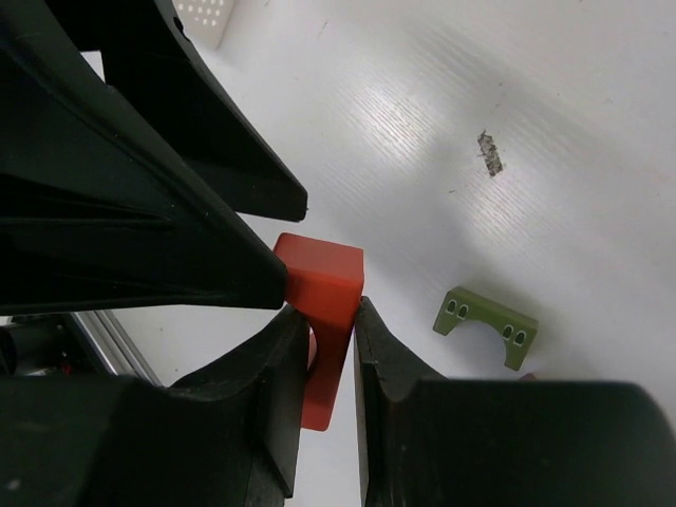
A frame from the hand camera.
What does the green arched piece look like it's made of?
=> It looks like painted wood.
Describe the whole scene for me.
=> Black gripper fingers are around a red block above a pale, scuffed surface. A green arch-shaped block with small window-like markings lies on the surface to the right. Part of a light-coloured object with holes shows at the top left, and there is a dark area with metallic strips at the lower left.
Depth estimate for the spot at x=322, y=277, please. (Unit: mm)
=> 121
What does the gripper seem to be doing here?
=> It seems to be picking up or moving a red toy block.
